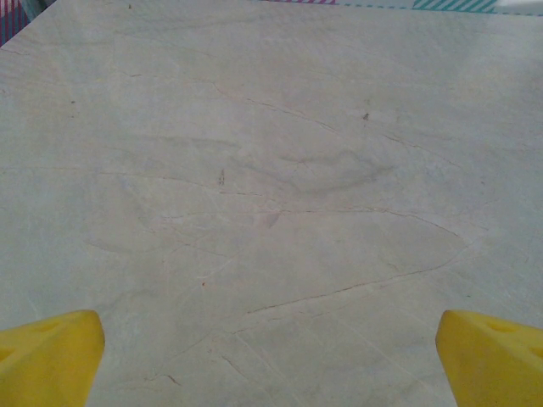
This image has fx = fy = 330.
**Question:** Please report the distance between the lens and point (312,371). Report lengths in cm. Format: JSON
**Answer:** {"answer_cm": 13.5}

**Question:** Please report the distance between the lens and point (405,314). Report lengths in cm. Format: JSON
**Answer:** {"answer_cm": 15.0}

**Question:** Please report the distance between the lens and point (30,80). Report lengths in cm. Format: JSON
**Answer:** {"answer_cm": 26.0}

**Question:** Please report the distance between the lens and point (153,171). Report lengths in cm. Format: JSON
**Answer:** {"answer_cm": 20.2}

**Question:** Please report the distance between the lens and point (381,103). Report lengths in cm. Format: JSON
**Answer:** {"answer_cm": 24.7}

